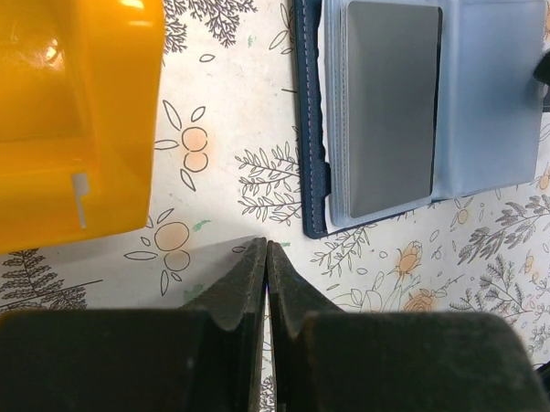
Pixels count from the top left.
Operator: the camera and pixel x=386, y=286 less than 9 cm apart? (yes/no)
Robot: no
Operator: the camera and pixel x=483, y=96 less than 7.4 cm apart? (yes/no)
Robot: no
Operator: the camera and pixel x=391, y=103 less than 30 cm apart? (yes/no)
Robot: yes
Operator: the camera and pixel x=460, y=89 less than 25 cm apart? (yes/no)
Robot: yes
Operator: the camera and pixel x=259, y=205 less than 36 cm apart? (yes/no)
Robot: yes
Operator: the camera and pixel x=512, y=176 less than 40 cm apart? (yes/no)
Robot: yes
